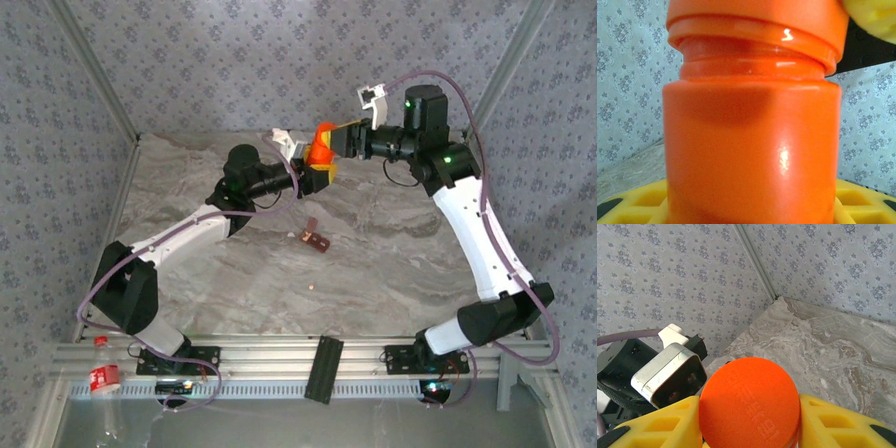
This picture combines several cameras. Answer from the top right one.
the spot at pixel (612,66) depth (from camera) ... 452mm
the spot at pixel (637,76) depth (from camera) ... 528mm
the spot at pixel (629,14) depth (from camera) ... 456mm
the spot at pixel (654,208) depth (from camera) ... 57mm
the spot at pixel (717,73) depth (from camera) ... 45mm
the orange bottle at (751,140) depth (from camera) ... 43mm
